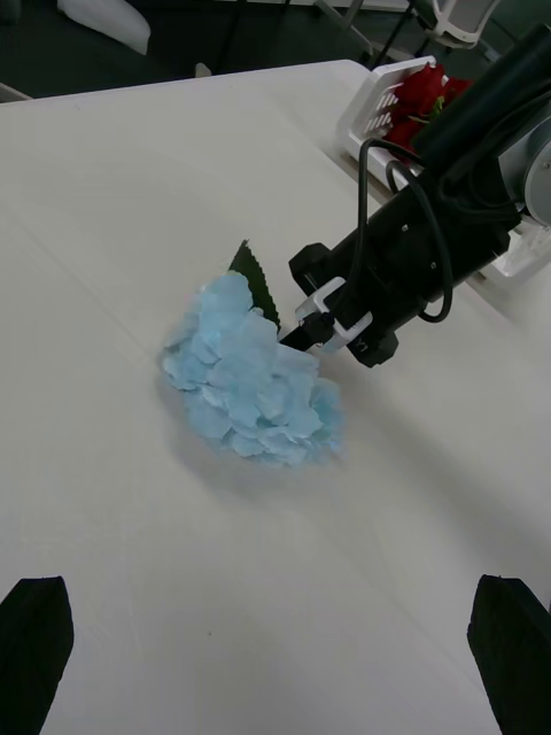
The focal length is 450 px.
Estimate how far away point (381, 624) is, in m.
0.34
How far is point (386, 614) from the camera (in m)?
0.34
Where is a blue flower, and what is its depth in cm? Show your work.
Location: (234, 376)
Opposite edges: (198, 432), (293, 349)
Apparent span = √((293 − 198)² + (432 − 349)²) = 126 px
Real span ≈ 10.0 cm
Distance = focal length × real span / apparent span = 450 × 10.0 / 126 = 35.7 cm
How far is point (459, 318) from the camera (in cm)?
60.7
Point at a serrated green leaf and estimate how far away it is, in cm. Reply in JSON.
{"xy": [243, 261], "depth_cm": 36.4}
